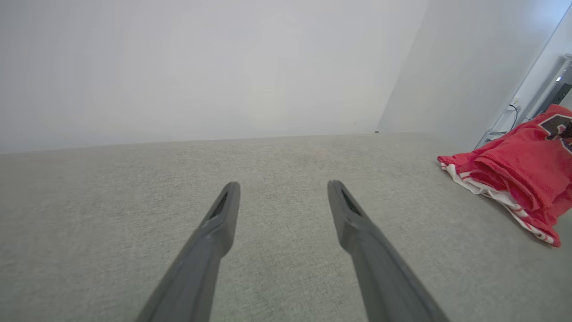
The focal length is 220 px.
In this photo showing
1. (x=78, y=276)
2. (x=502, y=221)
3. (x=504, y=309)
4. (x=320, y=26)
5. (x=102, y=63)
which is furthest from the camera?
(x=320, y=26)

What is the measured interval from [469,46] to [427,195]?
93.6cm

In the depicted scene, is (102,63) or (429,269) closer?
(429,269)

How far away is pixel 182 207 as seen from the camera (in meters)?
0.21

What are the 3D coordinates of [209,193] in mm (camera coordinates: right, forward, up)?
(-81, 234, -24)

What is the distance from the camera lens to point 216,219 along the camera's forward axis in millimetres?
79

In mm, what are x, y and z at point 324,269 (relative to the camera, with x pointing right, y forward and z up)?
(33, 184, -83)

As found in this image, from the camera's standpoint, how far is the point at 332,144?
40.5 centimetres

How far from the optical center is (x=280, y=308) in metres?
0.15

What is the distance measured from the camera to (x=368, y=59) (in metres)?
0.59

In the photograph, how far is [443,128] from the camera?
1090mm

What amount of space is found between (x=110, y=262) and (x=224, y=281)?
8.7 cm

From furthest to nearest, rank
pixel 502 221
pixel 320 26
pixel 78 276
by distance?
1. pixel 320 26
2. pixel 502 221
3. pixel 78 276

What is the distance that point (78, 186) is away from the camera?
0.713ft

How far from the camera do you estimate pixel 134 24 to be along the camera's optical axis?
352mm

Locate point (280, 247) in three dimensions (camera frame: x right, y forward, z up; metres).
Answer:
(-0.004, 0.194, -0.068)

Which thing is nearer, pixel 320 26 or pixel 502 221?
pixel 502 221

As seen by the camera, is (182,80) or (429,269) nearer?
(429,269)

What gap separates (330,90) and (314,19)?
17.5 cm

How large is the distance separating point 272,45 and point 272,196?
37.0cm

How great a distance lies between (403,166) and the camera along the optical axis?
36.2 cm

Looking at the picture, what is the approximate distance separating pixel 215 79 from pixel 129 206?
1.107ft

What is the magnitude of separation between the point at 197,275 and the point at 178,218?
0.518 ft
